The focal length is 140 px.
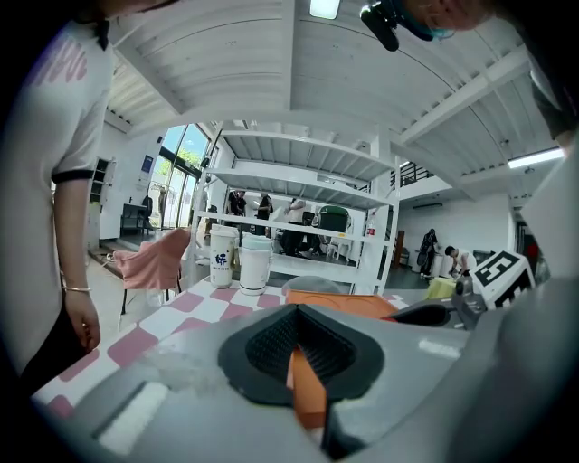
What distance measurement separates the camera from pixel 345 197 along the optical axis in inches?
54.50

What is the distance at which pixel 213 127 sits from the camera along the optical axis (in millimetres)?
4285

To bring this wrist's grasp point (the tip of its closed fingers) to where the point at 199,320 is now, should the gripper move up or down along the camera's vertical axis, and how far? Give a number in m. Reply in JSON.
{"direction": "down", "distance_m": 0.132}

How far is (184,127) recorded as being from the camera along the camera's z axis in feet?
10.752

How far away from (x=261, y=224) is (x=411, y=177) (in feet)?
16.534

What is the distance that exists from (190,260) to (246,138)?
1330 mm

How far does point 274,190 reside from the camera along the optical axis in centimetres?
158.0

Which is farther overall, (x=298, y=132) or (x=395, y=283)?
(x=298, y=132)

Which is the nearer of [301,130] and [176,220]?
[176,220]

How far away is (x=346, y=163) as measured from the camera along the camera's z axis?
1381mm

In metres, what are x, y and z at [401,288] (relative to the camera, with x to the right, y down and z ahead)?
(1.854, 0.941, 1.891)

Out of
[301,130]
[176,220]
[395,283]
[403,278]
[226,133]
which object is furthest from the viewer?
[301,130]

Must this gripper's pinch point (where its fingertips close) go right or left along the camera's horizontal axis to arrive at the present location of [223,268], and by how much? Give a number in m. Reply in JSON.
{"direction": "left", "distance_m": 0.207}

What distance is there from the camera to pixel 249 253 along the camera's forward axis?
1.164 ft

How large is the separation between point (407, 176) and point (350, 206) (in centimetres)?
398.7

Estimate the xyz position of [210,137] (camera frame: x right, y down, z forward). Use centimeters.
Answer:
(-361.2, -426.0, 467.3)

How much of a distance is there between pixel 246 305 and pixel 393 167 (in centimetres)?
170.0

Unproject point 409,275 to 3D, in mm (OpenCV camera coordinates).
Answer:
(3065, 1087, 2881)

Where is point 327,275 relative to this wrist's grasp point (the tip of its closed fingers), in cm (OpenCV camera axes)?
(29.8, 31.9, 107.7)

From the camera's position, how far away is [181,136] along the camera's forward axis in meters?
3.309

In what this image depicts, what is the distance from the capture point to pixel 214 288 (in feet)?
1.195

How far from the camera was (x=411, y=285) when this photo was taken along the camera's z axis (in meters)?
2.104

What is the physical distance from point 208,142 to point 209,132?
0.605 m

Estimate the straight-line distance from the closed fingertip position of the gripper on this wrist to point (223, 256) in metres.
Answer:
0.321

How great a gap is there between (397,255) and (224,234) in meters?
4.787

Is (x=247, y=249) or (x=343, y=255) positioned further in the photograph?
(x=343, y=255)

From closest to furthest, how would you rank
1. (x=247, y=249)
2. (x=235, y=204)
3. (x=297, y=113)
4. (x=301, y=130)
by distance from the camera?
(x=247, y=249)
(x=297, y=113)
(x=235, y=204)
(x=301, y=130)
